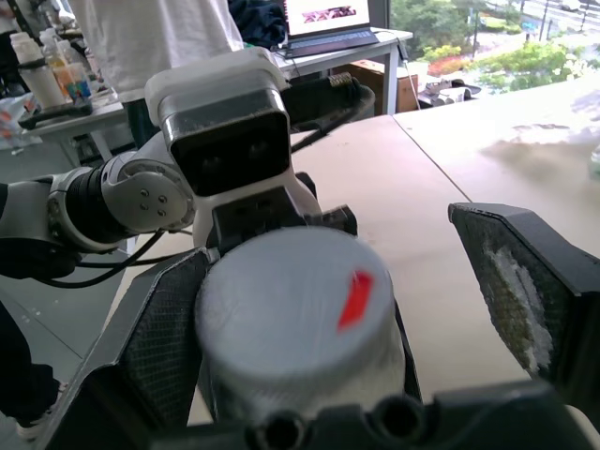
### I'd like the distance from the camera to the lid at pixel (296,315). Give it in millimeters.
approximately 82 millimeters

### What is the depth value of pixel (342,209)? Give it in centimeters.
approximately 16.8 centimeters

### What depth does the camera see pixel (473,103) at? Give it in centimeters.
approximately 63.7 centimeters

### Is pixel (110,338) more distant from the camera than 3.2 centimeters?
yes

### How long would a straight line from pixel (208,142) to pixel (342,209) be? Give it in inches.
approximately 2.8 inches

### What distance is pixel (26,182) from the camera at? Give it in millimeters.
approximately 263 millimeters

